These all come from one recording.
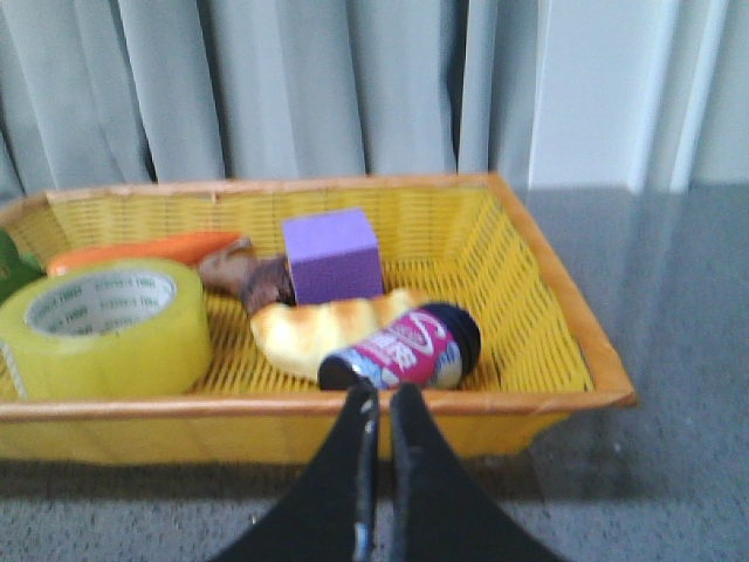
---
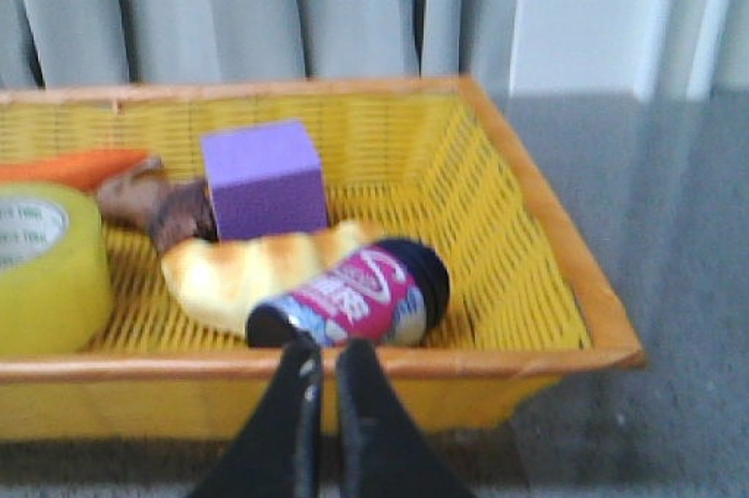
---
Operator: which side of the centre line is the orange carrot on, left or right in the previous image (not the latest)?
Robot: Left
